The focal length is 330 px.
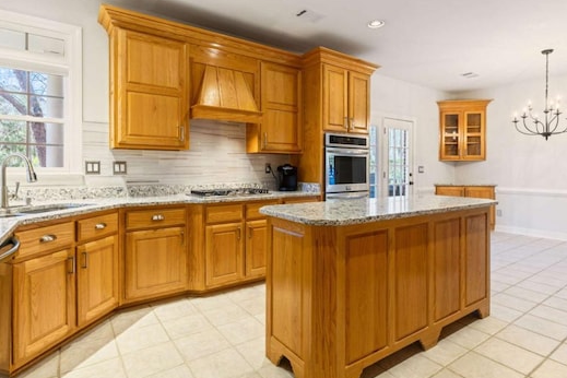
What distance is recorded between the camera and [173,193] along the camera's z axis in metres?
3.35

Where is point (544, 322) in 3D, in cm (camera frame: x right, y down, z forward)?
(199, 101, 251)

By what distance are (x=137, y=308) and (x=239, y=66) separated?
2.47 meters

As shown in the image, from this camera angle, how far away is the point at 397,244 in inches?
76.5

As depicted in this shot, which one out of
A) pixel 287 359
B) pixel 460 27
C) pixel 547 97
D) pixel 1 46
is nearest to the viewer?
pixel 287 359

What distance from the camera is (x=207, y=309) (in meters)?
2.77

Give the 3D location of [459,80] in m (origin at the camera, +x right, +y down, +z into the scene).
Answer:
(3.02, -1.87, 5.48)

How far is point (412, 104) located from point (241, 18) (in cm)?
365

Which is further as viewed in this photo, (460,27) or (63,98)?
(460,27)

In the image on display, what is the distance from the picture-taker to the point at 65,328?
217 centimetres

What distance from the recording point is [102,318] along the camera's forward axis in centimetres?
254

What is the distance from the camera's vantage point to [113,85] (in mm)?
2841

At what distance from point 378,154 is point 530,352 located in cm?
350

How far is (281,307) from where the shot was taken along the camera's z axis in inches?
76.7

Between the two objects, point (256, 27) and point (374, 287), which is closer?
point (374, 287)

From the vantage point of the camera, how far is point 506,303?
2.88 metres

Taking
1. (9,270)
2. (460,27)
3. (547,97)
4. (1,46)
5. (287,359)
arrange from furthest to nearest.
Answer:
(547,97) > (460,27) > (1,46) > (287,359) > (9,270)

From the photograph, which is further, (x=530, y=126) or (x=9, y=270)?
(x=530, y=126)

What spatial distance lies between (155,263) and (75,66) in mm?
1842

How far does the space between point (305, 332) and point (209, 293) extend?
5.13 ft

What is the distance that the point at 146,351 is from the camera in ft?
7.10

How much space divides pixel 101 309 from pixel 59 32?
2300 mm

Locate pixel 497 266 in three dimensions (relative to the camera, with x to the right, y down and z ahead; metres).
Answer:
(2.57, 0.92, 3.94)
